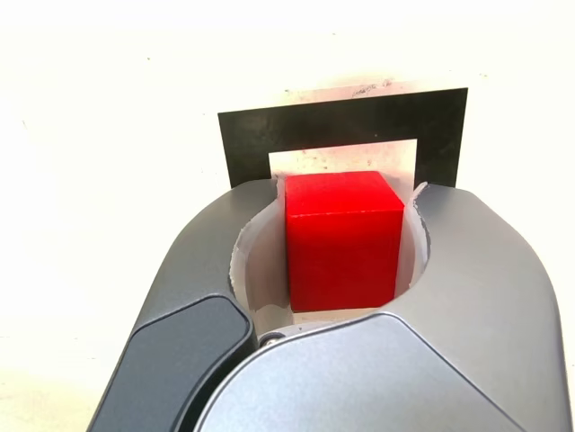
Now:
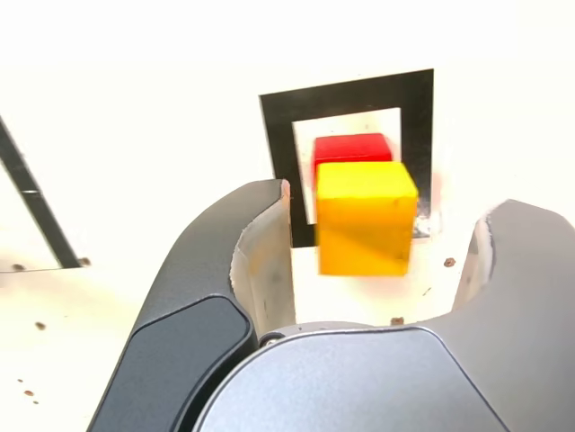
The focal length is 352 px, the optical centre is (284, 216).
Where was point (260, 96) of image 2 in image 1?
[219, 115]
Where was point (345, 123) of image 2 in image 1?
[339, 158]
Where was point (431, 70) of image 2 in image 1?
[465, 90]
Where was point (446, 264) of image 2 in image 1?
hidden
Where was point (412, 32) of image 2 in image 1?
[443, 34]
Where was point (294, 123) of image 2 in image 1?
[268, 155]
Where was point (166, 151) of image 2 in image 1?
[76, 188]
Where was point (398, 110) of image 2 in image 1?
[414, 141]
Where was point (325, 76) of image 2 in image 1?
[314, 90]
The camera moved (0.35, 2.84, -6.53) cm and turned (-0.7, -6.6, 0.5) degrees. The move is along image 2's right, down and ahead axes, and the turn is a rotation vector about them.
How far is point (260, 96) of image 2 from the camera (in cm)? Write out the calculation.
Same point in image 1: (219, 115)
Lens distortion: small
Corrected for the turn = (219, 115) rotated by (0.7, 6.6, -0.5) degrees = (259, 112)
Disparity in y = 112 - 96 = 16 px
Pixels from centre = 112 - 216 = -104 px
Depth = (focal length * move down - pixels from centre * move ahead) / disparity = (352 * 2.84 - (-104) * (-6.53)) / 16 = (999.68 - 679.12) / 16 = 320.56 / 16 = 20.0 cm
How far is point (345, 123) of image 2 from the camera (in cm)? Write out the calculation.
Same point in image 1: (339, 158)
Lens distortion: small
Corrected for the turn = (339, 158) rotated by (0.7, 6.6, -0.5) degrees = (381, 151)
Disparity in x = 381 - 345 = 36 px
Pixels from centre = 381 - 284 = 97 px
Depth = (focal length * move right - pixels from centre * move ahead) / disparity = (352 * 0.35 - 97 * (-6.53)) / 36 = (123.2 - (-633.41)) / 36 = 756.61 / 36 = 21.0 cm
